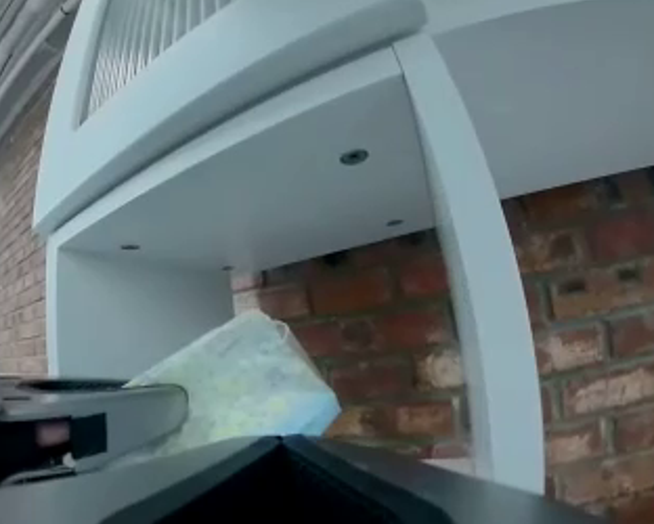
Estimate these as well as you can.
Please give distance of the pack seen at (235, 372) from the spot at pixel (380, 53). Report lengths in centimetres. Roughly is fine.
Answer: 18
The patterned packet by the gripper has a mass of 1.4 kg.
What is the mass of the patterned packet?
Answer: The patterned packet has a mass of 1.4 kg.
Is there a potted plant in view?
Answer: No, there isn't.
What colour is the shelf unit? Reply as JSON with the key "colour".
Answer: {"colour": "white"}
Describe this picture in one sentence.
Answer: A gripper is by a pale, patterned packet under a light-coloured shelf unit, with a brick wall behind it.
